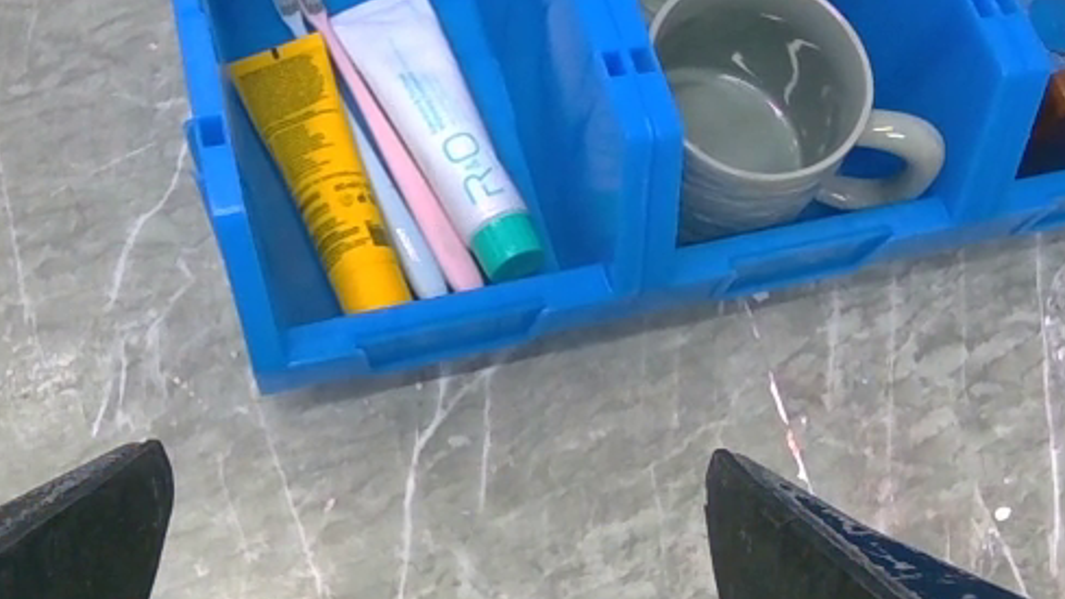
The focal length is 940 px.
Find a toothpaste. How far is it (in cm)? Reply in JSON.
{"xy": [388, 27], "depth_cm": 44.0}
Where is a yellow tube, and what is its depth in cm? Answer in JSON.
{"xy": [286, 79], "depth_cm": 42.4}
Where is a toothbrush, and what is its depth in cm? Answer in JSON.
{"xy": [414, 249], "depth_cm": 40.9}
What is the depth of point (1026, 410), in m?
0.430
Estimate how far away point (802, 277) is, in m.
0.406
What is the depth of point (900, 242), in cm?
39.7
